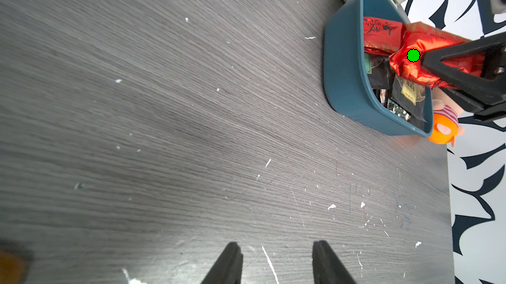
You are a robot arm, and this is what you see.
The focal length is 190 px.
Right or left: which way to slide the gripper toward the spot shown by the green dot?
Easy: right.

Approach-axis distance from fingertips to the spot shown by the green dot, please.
17.0 centimeters forward.

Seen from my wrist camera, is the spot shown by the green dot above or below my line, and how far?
Nudge it 8.0 centimeters up.

